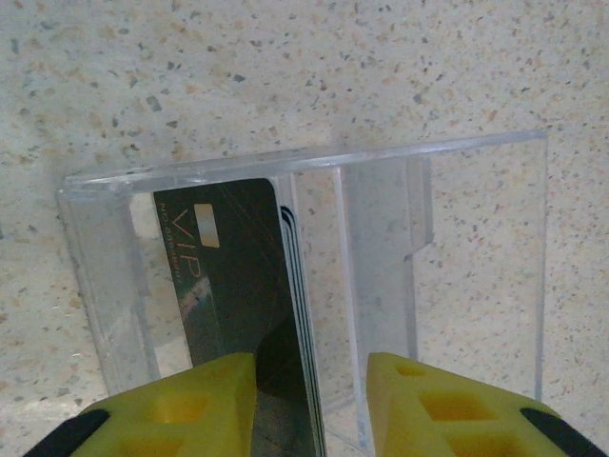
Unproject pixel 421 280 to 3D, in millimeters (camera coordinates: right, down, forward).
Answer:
(51, 21, 166)

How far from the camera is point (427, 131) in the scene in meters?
0.156

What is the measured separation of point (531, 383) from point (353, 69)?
0.658 ft

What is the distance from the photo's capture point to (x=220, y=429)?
0.199ft

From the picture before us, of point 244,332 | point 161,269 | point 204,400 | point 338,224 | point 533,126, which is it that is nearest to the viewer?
point 204,400

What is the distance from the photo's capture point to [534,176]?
7.38 inches

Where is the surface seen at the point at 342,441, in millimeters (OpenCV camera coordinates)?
(16, 92, 163)

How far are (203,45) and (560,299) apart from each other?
0.226 m

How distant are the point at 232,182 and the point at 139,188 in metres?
0.048

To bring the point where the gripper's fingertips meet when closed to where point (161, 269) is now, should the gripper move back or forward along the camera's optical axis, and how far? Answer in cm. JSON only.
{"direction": "forward", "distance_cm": 2.8}

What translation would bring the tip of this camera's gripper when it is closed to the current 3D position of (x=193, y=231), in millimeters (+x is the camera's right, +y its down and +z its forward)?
(-31, -35, 5)

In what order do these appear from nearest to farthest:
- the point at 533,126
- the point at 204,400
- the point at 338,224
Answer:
the point at 204,400 < the point at 338,224 < the point at 533,126

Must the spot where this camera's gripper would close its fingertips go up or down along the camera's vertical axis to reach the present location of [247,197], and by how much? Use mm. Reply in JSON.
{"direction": "up", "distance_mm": 42}

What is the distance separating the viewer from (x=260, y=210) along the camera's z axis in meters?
0.077

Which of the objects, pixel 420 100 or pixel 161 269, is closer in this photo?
pixel 161 269

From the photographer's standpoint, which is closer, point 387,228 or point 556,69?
point 387,228

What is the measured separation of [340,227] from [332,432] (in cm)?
9.0

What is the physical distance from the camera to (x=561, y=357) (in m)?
0.222

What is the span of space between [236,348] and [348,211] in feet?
0.232

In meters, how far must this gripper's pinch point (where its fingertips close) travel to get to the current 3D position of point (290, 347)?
0.015

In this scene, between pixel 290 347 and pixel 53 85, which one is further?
pixel 53 85

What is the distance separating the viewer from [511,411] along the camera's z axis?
6.2 cm

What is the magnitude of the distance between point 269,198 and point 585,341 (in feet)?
0.823

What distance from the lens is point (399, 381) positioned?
73 millimetres

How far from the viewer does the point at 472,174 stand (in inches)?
6.69

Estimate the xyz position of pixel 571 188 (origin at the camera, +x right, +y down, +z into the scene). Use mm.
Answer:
(145, -24, 201)

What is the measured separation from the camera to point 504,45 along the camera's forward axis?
0.166 metres
